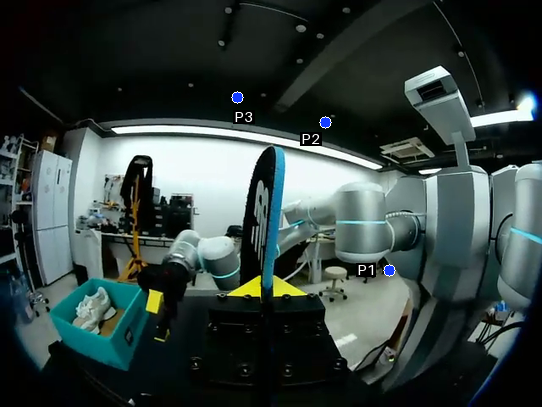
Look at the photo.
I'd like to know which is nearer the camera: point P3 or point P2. point P3
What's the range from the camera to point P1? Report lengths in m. 3.18
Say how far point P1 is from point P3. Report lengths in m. 4.76
